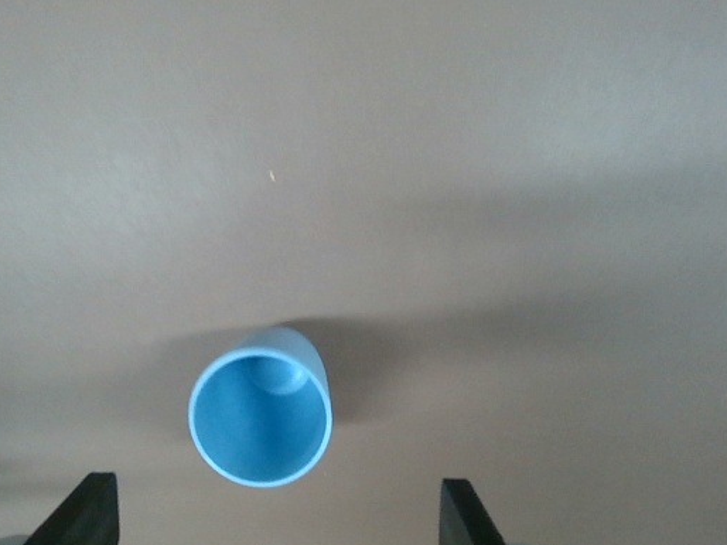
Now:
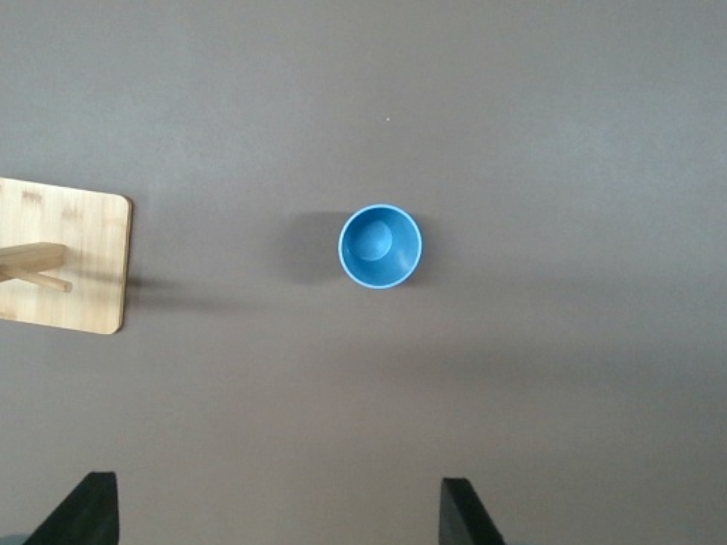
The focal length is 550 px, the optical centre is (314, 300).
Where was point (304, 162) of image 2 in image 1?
[158, 261]
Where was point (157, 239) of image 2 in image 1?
out of view
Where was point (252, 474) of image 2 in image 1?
out of view
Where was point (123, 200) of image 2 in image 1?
out of view
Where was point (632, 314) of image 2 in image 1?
[707, 411]
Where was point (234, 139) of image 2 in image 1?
[46, 245]
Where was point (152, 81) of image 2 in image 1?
out of view
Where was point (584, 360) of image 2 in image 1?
[641, 487]
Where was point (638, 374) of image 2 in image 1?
out of view
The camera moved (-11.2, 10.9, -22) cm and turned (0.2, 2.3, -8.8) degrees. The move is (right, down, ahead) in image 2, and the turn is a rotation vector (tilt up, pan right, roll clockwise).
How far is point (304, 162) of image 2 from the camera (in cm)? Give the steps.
In image 1: (158, 261)
Lens distortion: small
With the camera's turn undone = (158, 261) rotated by (-0.2, -2.3, 8.8) degrees = (142, 237)
Disparity in x = 142 − 304 = -162 px
Pixels from centre = 142 − 314 = -172 px
Depth = (focal length × move right − pixels from centre × move ahead) ÷ disparity = (550 × (-11.2) − (-172) × (-22)) ÷ (-162) = (-6160 − 3784) ÷ (-162) = -9944 ÷ (-162) = 61.4 cm
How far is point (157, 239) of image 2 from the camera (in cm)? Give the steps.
In image 1: out of view, so can't triangulate
Depth by eye ≈ 62.5 cm
